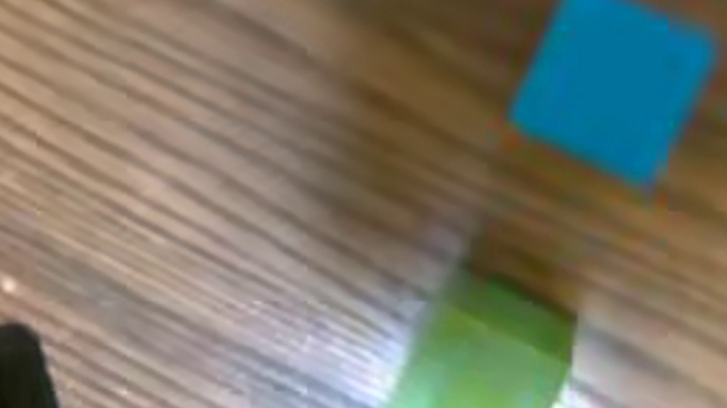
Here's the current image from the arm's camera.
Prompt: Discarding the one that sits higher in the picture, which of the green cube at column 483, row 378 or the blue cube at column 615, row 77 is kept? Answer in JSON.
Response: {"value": "the green cube"}

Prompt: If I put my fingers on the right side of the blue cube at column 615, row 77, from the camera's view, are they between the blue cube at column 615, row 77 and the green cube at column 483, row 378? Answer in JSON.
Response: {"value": "no"}

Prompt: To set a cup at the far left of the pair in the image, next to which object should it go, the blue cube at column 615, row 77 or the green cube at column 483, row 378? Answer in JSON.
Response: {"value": "the green cube"}

